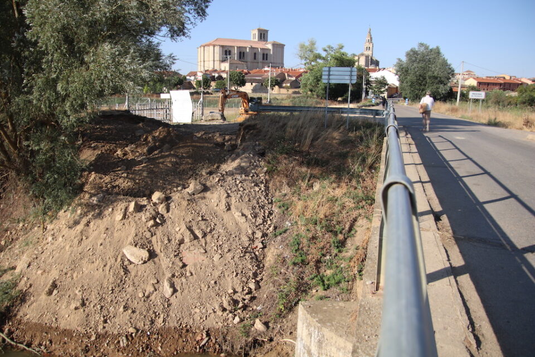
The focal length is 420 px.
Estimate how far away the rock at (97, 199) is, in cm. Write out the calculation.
Endpoints: (90, 202), (105, 195)
Actual size ≈ 33.7 cm
Size in the image = √((105 - 90)² + (202 - 195)²) = 17 px
Distance from the camera = focal length × actual size / size in the image = 420 × 33.7 / 17 = 832.6 cm
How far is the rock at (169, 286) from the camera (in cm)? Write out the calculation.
Endpoints: (169, 277), (169, 298)
Actual size ≈ 36.3 cm
Size in the image = 298 - 277 = 21 px
Distance from the camera = focal length × actual size / size in the image = 420 × 36.3 / 21 = 726.0 cm
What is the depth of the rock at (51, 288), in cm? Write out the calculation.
Endpoints: (56, 280), (46, 295)
Actual size ≈ 32.2 cm
Size in the image = √((56 - 46)² + (295 - 280)²) = 18 px
Distance from the camera = focal length × actual size / size in the image = 420 × 32.2 / 18 = 751.3 cm
